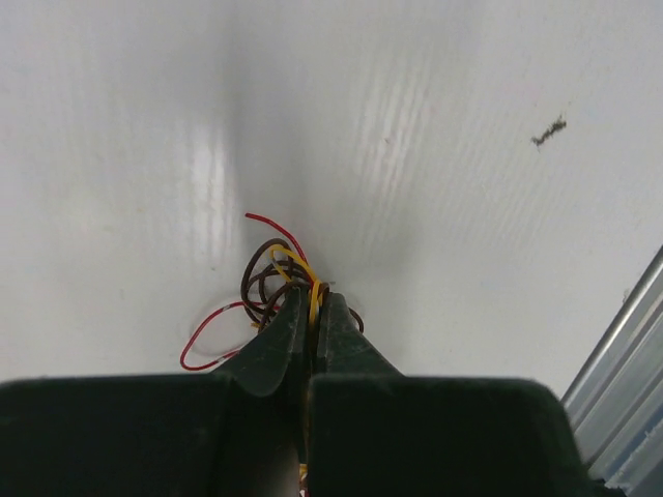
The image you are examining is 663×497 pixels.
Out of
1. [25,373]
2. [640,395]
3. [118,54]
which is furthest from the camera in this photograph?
[640,395]

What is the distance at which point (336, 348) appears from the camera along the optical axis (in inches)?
3.56

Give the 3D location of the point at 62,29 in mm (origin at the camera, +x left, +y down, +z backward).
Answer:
(74, -61, -109)

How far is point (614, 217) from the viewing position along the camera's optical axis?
0.526 feet

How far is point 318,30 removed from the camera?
0.379ft

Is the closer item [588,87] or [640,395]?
[588,87]

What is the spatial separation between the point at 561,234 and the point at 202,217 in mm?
139

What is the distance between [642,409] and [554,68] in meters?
0.209

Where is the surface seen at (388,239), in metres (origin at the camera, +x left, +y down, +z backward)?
(-0.021, -0.006, -0.154)

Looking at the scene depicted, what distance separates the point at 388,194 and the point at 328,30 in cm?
5.6

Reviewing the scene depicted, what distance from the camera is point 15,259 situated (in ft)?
0.465

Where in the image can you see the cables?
[267,278]

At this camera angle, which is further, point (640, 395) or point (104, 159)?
point (640, 395)

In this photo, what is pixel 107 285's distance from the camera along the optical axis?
0.151 m

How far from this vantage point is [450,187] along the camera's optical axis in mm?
146

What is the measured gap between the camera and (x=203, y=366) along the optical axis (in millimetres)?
176

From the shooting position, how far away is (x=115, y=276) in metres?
0.150

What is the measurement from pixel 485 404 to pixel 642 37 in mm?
150
